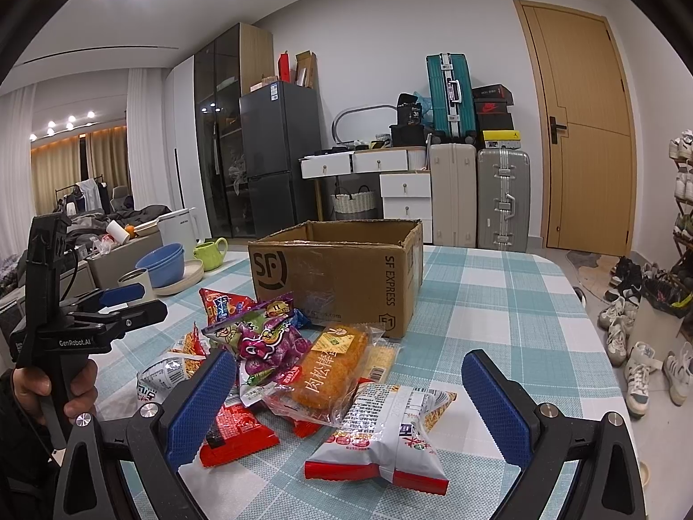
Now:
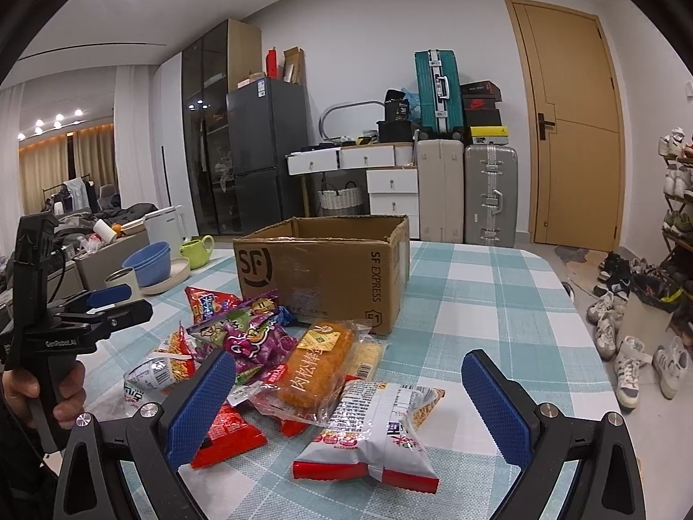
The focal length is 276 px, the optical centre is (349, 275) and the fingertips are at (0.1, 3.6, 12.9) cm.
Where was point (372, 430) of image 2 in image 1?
[384, 432]
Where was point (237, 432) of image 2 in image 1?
[250, 432]
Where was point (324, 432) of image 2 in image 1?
[337, 433]
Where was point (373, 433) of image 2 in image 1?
[385, 434]
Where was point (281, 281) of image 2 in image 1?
[295, 284]
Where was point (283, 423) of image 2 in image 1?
[296, 424]
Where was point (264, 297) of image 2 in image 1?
[279, 300]
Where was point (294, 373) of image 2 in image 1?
[308, 375]
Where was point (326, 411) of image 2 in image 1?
[339, 413]
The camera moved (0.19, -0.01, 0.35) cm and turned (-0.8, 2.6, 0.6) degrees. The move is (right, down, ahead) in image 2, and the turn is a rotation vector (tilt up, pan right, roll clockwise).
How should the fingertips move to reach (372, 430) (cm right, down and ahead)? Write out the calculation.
In image 1: (384, 432)
Lens distortion: too large to triangulate
Depth by eye ≈ 14.9 cm
Right of the camera ≈ 1.4 cm
Down from the camera ≈ 9.4 cm
Offset = (right, down, depth) - fingertips = (1.4, 9.4, 14.9) - (0.1, 3.6, 12.9) = (1.3, 5.8, 2.0) cm
Between the fingers? no
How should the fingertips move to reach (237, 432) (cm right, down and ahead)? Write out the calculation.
In image 1: (250, 432)
Lens distortion: too large to triangulate
Depth by eye ≈ 18.1 cm
Right of the camera ≈ -8.9 cm
Down from the camera ≈ 12.5 cm
Offset = (right, down, depth) - fingertips = (-8.9, 12.5, 18.1) - (0.1, 3.6, 12.9) = (-9.0, 8.9, 5.2) cm
Between the fingers? no
